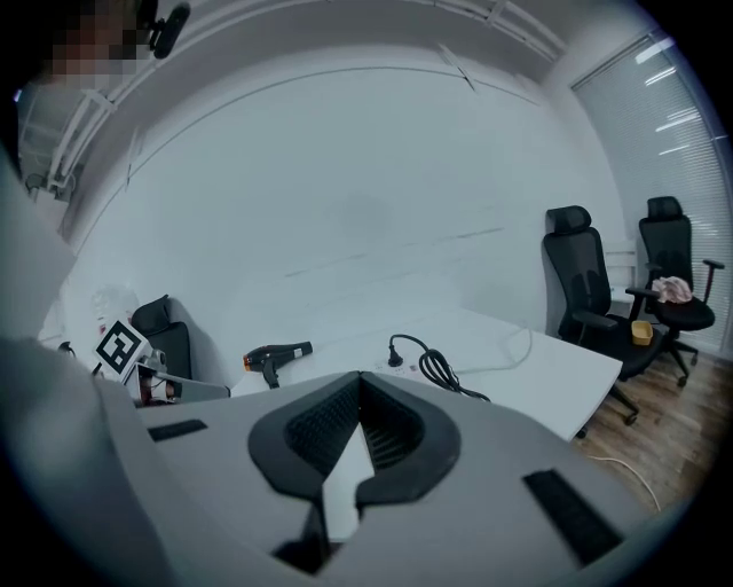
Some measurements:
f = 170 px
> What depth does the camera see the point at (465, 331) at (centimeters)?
49.4 cm
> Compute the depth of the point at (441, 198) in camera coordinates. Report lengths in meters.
0.663 m
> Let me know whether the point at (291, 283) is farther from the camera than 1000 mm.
no
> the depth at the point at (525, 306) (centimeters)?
74.0 cm
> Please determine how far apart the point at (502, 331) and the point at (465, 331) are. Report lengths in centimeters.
11.1 cm
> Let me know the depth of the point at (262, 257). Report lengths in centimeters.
63.1 cm
